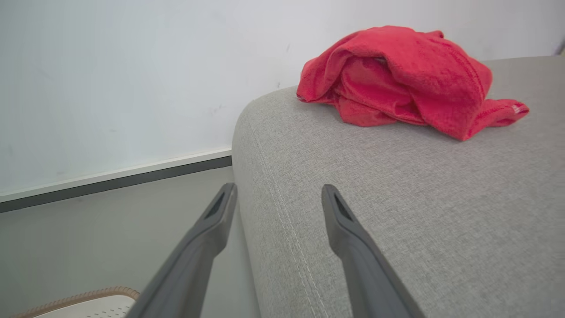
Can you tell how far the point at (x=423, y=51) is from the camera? Roughly 18.7 cm.
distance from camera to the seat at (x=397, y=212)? 17.1 cm, roughly.
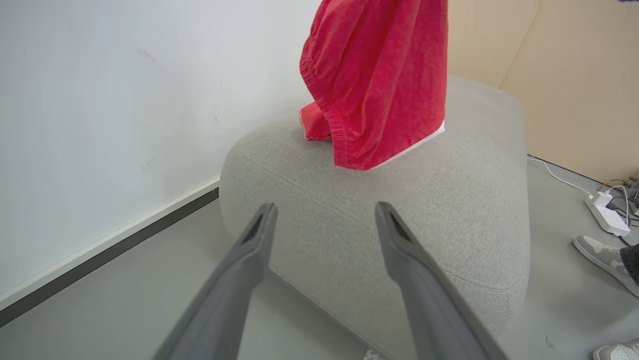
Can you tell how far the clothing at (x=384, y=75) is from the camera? Roughly 26.4 cm.
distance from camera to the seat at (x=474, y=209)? 37.0 cm, roughly.
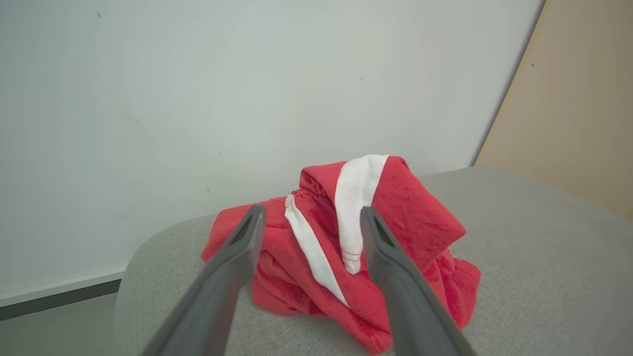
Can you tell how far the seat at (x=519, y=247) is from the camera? Roughly 33.7 cm.
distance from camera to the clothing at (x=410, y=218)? 16.8 cm, roughly.
